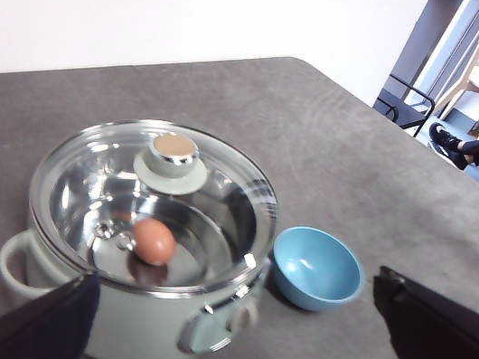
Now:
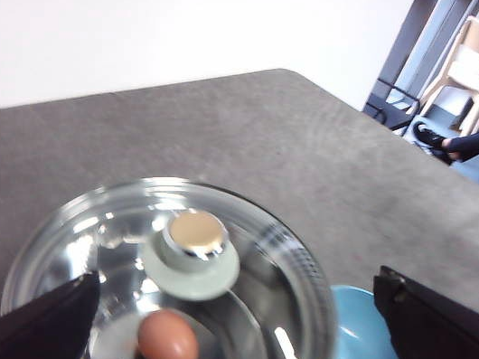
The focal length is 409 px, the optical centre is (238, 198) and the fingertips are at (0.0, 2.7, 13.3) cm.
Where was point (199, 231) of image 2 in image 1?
[177, 148]
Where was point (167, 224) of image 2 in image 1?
[153, 140]
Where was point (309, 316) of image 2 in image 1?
[262, 227]
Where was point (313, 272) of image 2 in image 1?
[272, 198]
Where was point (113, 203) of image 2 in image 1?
[119, 136]
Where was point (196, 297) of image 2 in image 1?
[171, 192]
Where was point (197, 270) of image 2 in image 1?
[173, 175]
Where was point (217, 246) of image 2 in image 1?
[189, 157]
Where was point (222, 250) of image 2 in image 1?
[193, 161]
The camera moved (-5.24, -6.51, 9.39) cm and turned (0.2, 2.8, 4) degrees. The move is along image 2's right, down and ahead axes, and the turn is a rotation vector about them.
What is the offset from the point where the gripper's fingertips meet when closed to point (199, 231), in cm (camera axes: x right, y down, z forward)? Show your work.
In image 1: (177, 148)
Lens distortion: small
With the camera's turn undone = (177, 148) rotated by (-0.2, -2.8, -4) degrees = (153, 154)
Disparity in y = 154 - 231 = -77 px
Pixels from centre = 154 - 198 = -44 px
Depth = (focal length × move down - pixels from centre × move ahead) / disparity = (409 × (-6.51) - (-44) × 9.39) / (-77) = (-2662.59 - (-413.16)) / (-77) = -2249.43 / (-77) = 29.2 cm
Right of the camera = (x - centre x) × depth / focal length = (199 - 238) × 29.2 / 409 = -2.8 cm
Down from the camera = (y - centre y) × depth / focal length = (231 - 198) × 29.2 / 409 = 2.4 cm
From the fingertips = (right, down, depth) - fingertips = (-2.8, 2.4, 29.2) - (0.0, 2.7, 13.3) = (-2.8, -0.3, 15.9) cm
Between the fingers? no
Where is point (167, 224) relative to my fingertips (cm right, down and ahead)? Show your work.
In image 1: (153, 140)
Lens distortion: small
With the camera's turn undone = (153, 140) rotated by (-0.2, -2.8, -4) degrees = (128, 148)
Disparity in y = 148 - 224 = -76 px
Pixels from centre = 148 - 198 = -50 px
Depth = (focal length × move down - pixels from centre × move ahead) / disparity = (409 × (-6.51) - (-50) × 9.39) / (-76) = (-2662.59 - (-469.5)) / (-76) = -2193.09 / (-76) = 28.9 cm
Right of the camera = (x - centre x) × depth / focal length = (167 - 238) × 28.9 / 409 = -5.0 cm
Down from the camera = (y - centre y) × depth / focal length = (224 - 198) × 28.9 / 409 = 1.8 cm
From the fingertips = (right, down, depth) - fingertips = (-5.0, 1.8, 28.9) - (0.0, 2.7, 13.3) = (-5.0, -0.9, 15.6) cm
Between the fingers? no
